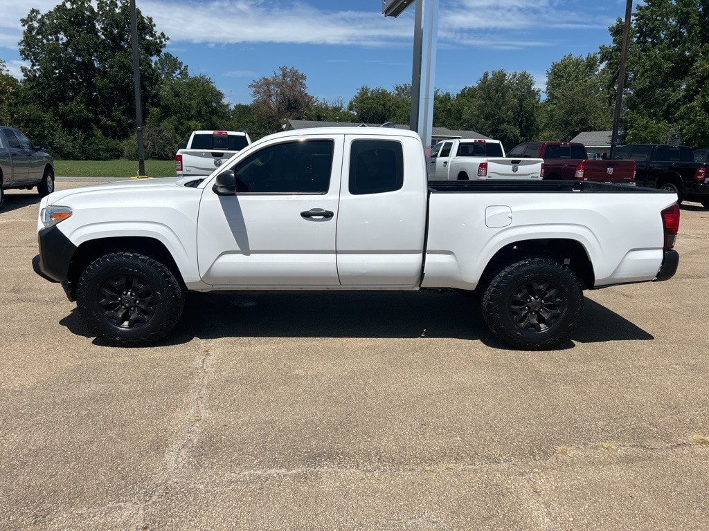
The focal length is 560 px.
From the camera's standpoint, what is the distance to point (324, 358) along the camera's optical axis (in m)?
4.71

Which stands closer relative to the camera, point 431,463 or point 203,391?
point 431,463

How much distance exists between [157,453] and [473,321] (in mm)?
3564

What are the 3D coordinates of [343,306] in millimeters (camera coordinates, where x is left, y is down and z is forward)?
(119, 457, 6207)

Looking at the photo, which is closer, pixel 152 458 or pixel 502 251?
pixel 152 458

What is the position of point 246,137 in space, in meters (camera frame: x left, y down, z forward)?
(2.89, -3.43, 15.00)

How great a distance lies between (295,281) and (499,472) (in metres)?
2.39

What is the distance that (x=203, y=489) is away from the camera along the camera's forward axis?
2949 mm

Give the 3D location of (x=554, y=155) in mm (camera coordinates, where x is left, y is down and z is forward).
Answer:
(-6323, -3483, 17641)

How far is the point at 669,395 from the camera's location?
13.5ft

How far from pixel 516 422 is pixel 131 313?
3.25 metres

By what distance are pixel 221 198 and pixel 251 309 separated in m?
1.71

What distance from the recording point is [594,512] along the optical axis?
2.81 metres

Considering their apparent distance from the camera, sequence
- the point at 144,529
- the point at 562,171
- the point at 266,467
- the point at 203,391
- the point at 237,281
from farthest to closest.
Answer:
the point at 562,171 > the point at 237,281 > the point at 203,391 > the point at 266,467 > the point at 144,529

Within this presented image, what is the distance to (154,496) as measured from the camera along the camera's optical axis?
289 cm

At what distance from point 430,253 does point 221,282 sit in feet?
5.99

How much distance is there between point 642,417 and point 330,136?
321 cm

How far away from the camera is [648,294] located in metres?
7.07

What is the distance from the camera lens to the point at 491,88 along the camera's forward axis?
2484 inches

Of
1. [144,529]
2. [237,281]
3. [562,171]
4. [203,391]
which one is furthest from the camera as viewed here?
[562,171]

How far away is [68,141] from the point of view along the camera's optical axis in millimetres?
47344

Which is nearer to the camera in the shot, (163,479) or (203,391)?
(163,479)

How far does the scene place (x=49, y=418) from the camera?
3.63 m
